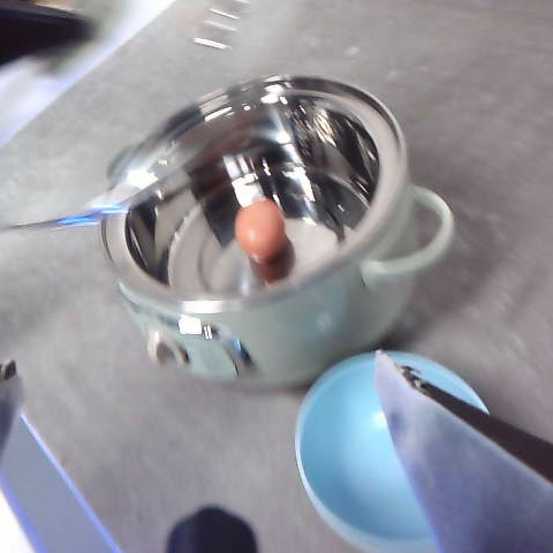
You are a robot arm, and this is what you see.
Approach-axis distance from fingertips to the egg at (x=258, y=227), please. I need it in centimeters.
~29.2cm
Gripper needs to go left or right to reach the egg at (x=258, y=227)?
right
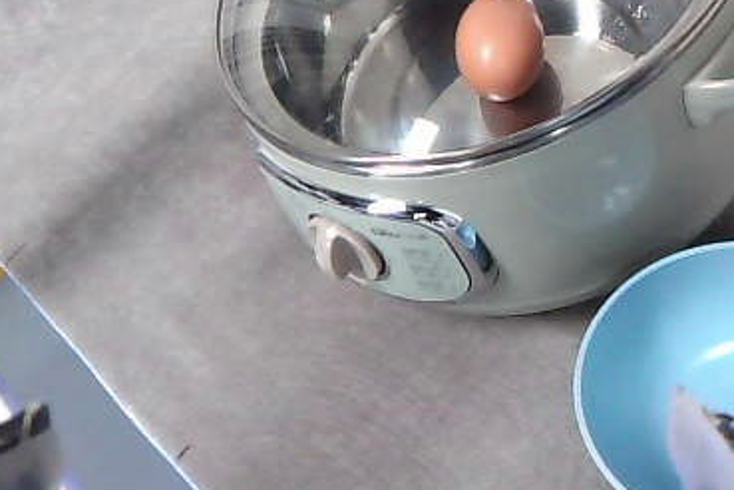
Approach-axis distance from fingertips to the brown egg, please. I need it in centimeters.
~30.8cm
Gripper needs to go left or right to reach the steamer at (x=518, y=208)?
right
